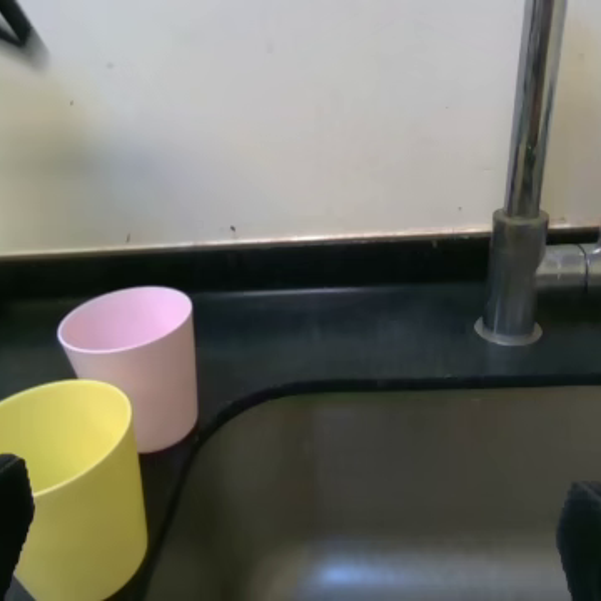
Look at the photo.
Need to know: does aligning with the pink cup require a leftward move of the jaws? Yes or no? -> yes
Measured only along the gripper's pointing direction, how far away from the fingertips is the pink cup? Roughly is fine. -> 17 centimeters
